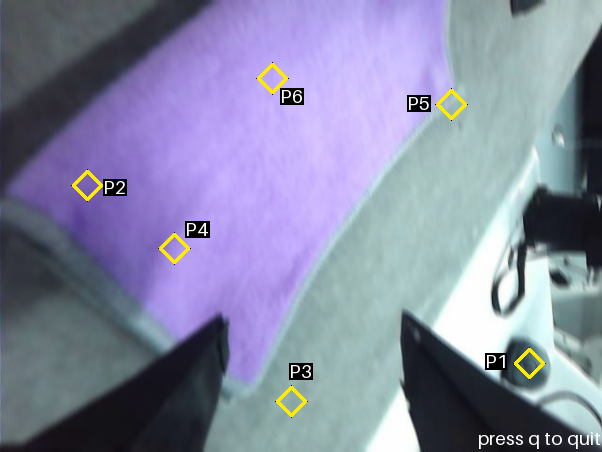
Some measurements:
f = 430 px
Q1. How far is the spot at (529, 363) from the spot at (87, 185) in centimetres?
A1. Roughly 54 centimetres in a straight line.

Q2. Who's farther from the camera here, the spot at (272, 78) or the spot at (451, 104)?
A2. The more distant is the spot at (451, 104).

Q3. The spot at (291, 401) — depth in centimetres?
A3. Roughly 23 centimetres from the viewpoint.

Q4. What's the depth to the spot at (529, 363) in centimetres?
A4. Estimated at 51 centimetres.

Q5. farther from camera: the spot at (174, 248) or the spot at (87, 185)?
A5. It's the spot at (174, 248).

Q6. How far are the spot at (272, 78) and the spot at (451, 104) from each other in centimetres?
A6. ~18 centimetres

